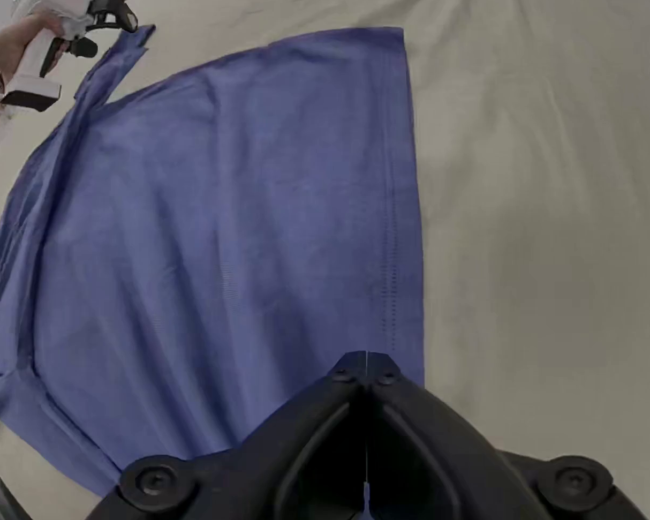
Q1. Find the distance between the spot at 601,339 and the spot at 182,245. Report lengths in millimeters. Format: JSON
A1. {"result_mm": 236}

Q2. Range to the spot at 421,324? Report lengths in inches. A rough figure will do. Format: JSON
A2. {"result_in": 5}

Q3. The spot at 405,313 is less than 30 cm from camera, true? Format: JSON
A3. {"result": true}

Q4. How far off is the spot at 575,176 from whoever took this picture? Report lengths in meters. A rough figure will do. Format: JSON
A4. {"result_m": 0.13}

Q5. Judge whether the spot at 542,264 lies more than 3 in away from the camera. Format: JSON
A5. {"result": true}

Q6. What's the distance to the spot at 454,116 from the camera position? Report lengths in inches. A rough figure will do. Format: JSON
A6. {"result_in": 6}

